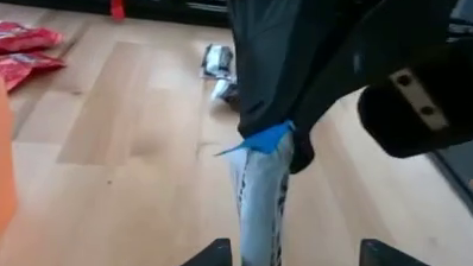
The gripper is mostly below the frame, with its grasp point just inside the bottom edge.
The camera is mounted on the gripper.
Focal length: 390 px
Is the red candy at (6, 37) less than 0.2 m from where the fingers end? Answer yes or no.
No.
